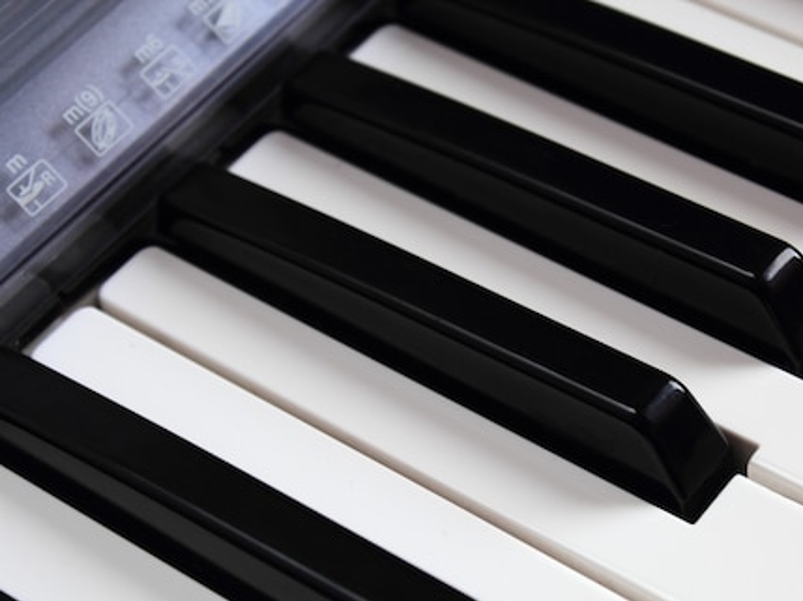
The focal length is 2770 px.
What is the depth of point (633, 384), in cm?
31.6
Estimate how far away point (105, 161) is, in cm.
34.5
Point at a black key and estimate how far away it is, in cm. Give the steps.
Location: (459, 341)
Edge pixels: (167, 195), (729, 476)
Apparent size = √((729 − 167)² + (476 − 195)²) = 628 px
Real size ≈ 7.4 cm
Distance from the camera = focal length × real size ÷ apparent size = 2770 × 7.4 ÷ 628 = 32.6 cm
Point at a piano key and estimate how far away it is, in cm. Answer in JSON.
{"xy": [792, 420], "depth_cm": 32.2}
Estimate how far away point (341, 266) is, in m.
0.335
